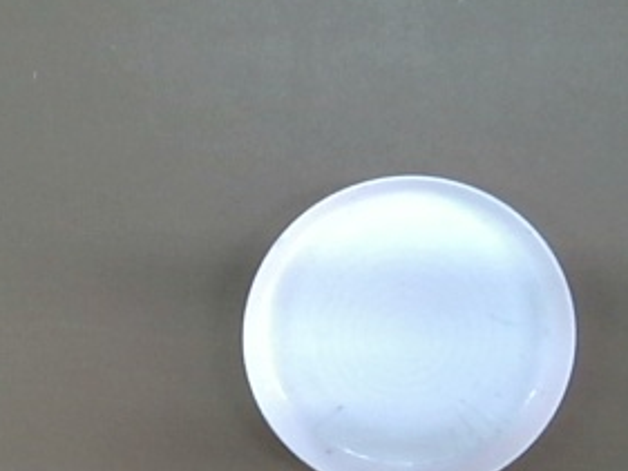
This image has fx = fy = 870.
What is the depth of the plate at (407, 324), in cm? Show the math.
Real span ~ 18.5 cm
Edges: (244, 337), (575, 337)
Span in the image = 575 - 244 = 331 px
Distance from the camera = focal length * real span / span in the image = 870 * 18.5 / 331 = 48.6 cm
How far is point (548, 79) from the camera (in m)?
0.460
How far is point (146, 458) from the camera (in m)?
0.546
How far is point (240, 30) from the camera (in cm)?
47.6
